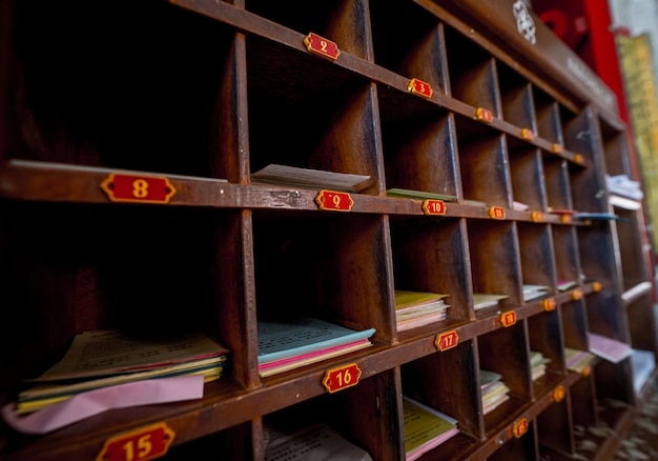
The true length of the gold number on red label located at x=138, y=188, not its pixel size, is 4.6 cm.
